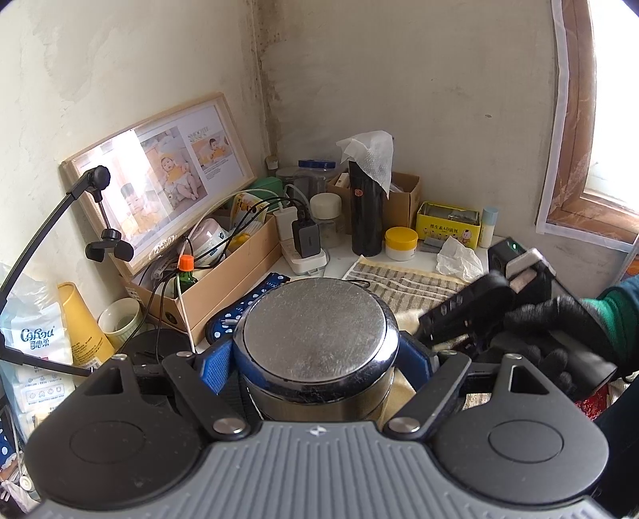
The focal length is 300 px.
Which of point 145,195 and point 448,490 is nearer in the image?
point 448,490

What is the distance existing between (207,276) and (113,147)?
10.89 inches

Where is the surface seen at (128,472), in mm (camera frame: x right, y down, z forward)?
(-36, 40, 38)

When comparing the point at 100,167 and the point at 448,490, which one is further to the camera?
the point at 100,167

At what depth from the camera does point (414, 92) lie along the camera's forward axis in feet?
1.796

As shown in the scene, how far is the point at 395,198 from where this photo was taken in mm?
578

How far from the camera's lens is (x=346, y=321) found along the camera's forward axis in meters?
0.117

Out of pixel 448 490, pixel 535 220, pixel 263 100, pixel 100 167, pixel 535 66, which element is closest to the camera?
pixel 448 490

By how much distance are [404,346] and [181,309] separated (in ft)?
1.180

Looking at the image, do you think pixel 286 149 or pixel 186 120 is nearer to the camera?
pixel 186 120

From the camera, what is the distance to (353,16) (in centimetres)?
49.2

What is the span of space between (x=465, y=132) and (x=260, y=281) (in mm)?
535

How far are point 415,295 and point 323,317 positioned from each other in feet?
1.333

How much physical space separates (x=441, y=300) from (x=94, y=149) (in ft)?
2.059

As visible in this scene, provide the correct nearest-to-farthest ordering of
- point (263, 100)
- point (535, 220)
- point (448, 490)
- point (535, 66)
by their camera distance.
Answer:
1. point (448, 490)
2. point (535, 66)
3. point (535, 220)
4. point (263, 100)

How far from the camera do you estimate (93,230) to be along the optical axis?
0.400 metres

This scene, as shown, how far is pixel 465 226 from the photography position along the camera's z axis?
22.14 inches

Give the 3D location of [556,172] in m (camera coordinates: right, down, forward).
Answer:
(0.526, -0.205, 0.475)

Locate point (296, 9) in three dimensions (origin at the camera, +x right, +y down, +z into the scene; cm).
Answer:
(-5.0, -62.3, 52.6)

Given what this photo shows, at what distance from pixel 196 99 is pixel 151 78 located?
116 millimetres

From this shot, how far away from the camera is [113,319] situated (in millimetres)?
445

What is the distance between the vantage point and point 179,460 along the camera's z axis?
45 millimetres

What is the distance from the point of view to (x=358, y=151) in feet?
1.570
